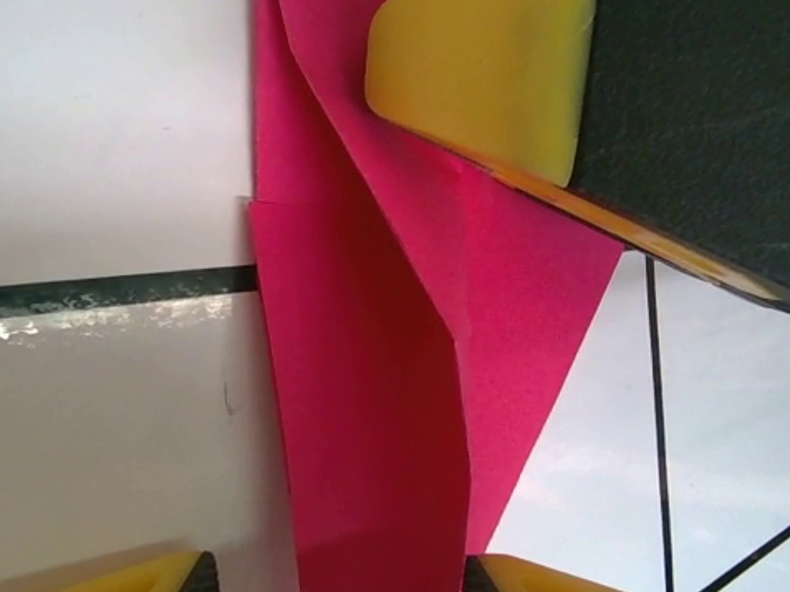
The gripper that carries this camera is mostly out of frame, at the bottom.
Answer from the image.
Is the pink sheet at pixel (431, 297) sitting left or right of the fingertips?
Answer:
Hmm, right.
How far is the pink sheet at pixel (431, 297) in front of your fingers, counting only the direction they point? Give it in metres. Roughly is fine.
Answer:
0.03 metres from the fingertips.
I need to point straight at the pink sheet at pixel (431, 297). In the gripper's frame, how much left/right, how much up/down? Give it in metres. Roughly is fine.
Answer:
The gripper should go 0.01 metres right and 0.03 metres up.
